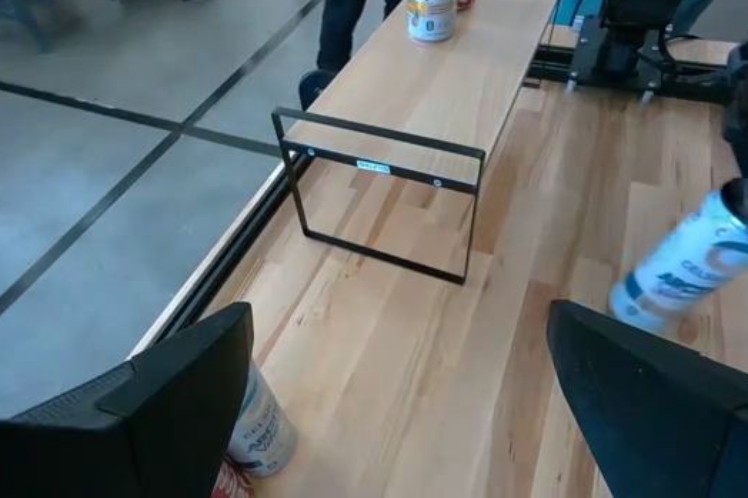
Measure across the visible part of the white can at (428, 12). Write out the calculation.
Actual size ≈ 5.4 cm
Edge pixels: (408, 12), (456, 12)
Apparent size = 456 - 408 = 48 px
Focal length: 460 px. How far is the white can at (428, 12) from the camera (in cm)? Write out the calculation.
Depth = focal length · actual size / apparent size = 460 · 5.4 / 48 = 51.8 cm
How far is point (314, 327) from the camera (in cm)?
48.5
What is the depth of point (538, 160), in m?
0.62
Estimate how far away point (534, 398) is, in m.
0.42
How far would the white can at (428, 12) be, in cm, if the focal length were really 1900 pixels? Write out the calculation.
Depth = focal length · actual size / apparent size = 1900 · 5.4 / 48 = 213.8 cm
